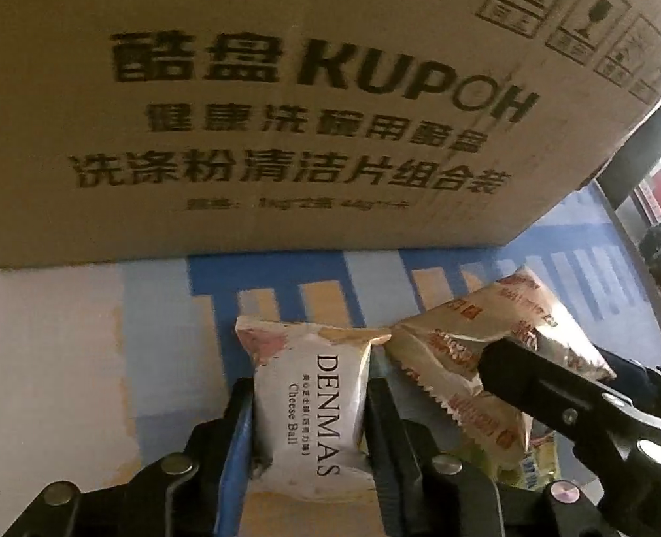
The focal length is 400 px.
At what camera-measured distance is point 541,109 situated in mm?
96

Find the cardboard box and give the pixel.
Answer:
(250, 59)

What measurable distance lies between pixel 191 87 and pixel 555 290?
0.194 metres

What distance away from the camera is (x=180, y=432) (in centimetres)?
11.3

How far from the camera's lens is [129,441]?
4.22 inches

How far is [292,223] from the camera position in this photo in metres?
0.134

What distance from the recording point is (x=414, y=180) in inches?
4.80

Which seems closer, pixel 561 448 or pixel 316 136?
pixel 316 136

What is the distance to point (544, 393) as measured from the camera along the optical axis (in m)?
0.099

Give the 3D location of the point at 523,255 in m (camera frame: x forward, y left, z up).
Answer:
(0.194, -0.101, 0.008)

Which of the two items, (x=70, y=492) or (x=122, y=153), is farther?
(x=122, y=153)

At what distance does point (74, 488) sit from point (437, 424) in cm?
12.0

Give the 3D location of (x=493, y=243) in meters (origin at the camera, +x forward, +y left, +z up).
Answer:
(0.180, -0.077, 0.012)

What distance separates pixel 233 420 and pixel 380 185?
7.9cm

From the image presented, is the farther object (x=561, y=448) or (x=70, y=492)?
(x=561, y=448)

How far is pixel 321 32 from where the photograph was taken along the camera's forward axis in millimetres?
68

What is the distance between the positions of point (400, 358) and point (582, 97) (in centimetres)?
10.5

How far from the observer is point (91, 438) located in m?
0.103
